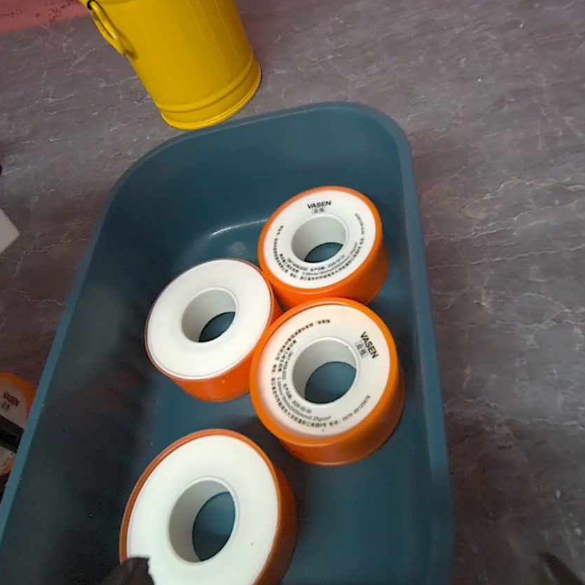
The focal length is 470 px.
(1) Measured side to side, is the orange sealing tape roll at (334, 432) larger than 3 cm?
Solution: yes
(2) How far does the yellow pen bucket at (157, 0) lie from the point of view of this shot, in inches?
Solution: 12.0 in
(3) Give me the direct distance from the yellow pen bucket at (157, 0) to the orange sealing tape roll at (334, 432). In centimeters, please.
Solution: 28.4 cm
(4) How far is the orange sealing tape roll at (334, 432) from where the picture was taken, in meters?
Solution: 0.199 m
